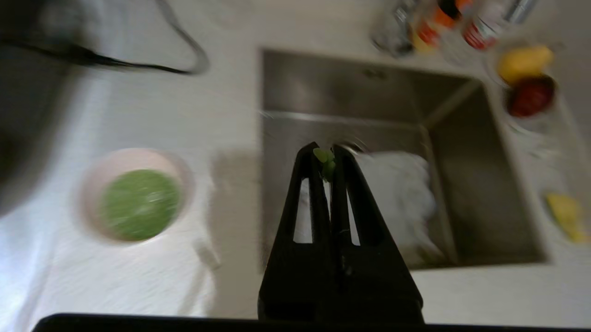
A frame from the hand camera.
Determine whether pixel x=178, y=150 is positioned at a distance of less than 30 cm from the camera.
A: No
B: Yes
A
Determine whether pixel x=158, y=96 is positioned at a distance of less than 26 cm from the camera.
A: Yes
B: No
B
Determine whether pixel x=85, y=203 is positioned at a distance of less than 20 cm from the camera.
A: Yes
B: No
B
